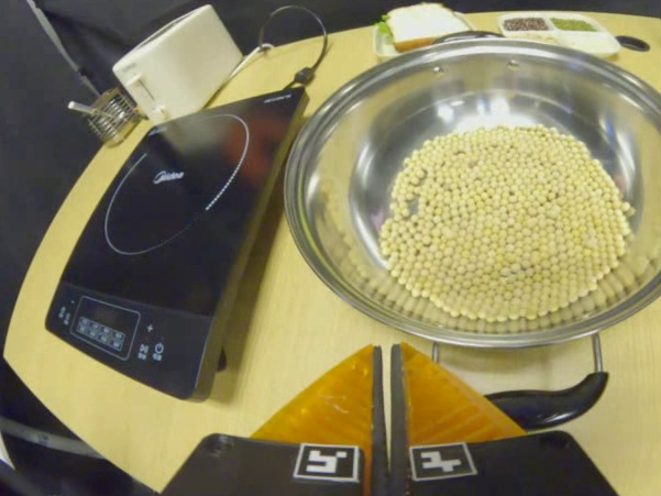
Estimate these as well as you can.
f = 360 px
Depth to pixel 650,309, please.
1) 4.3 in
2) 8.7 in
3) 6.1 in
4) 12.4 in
3
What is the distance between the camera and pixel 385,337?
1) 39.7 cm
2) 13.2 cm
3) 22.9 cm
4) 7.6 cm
3
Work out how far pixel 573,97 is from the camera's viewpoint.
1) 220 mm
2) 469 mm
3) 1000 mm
1
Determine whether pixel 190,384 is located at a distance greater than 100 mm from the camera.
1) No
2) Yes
2
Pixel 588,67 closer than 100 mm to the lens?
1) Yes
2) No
2
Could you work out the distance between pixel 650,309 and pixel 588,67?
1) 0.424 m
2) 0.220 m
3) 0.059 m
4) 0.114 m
2
